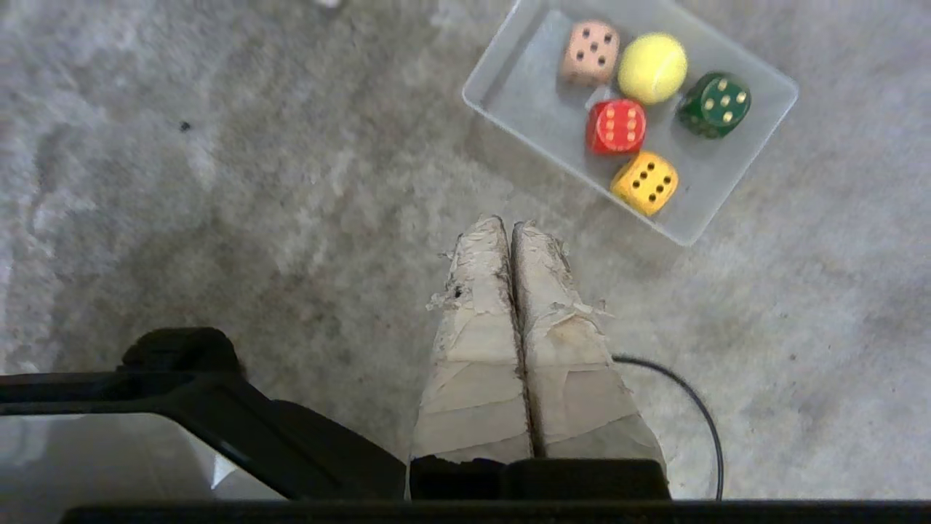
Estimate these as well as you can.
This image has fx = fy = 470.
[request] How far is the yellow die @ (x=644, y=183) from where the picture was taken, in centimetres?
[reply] 45.2
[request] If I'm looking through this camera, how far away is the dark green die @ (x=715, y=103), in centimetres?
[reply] 44.0
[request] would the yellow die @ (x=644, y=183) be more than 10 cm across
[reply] no
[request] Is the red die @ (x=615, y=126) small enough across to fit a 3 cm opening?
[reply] no
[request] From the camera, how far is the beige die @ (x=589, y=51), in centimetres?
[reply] 44.2
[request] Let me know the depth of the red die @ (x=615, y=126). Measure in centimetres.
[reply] 44.9
